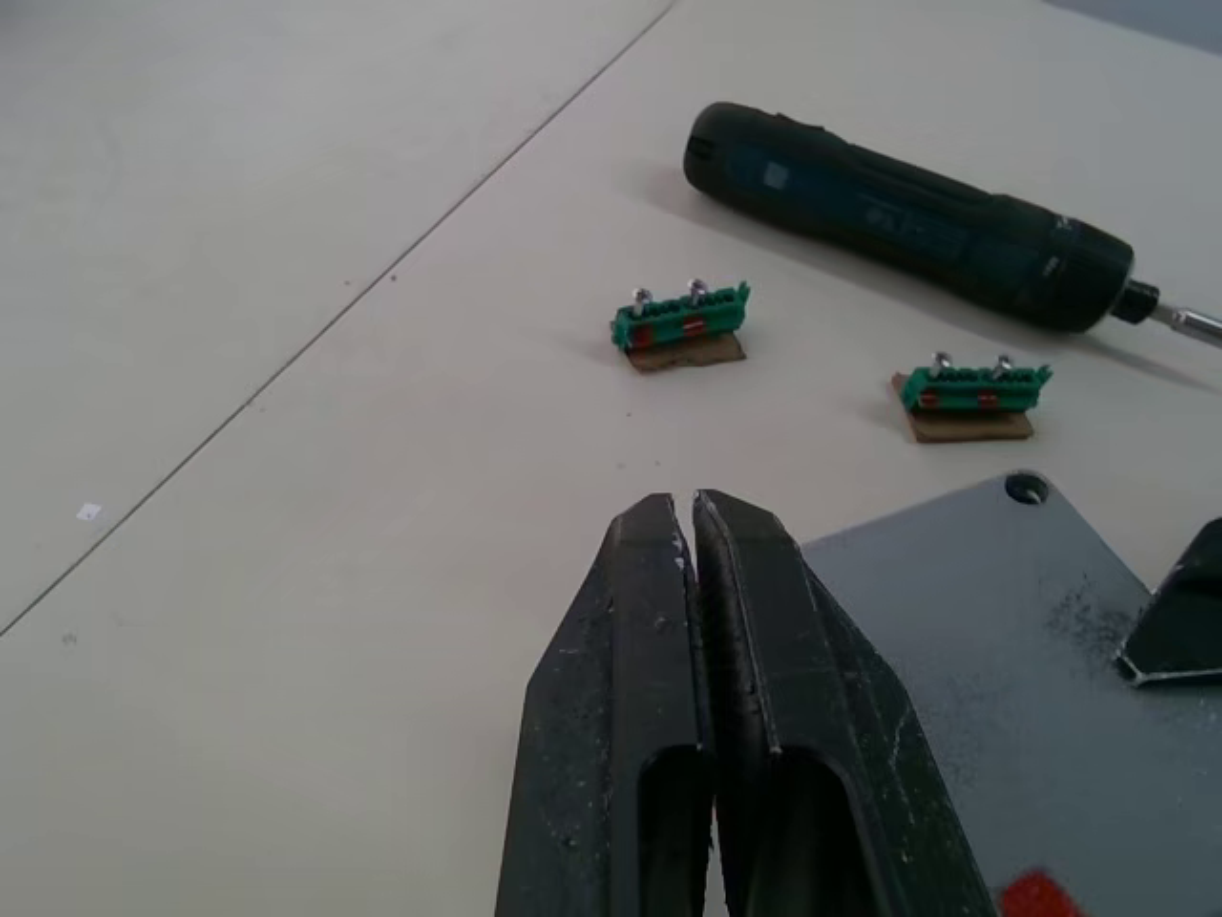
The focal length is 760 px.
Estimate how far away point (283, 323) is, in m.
0.238
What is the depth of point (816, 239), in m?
0.297
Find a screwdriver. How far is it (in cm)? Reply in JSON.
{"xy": [898, 188], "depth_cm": 26.5}
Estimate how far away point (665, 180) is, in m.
0.314
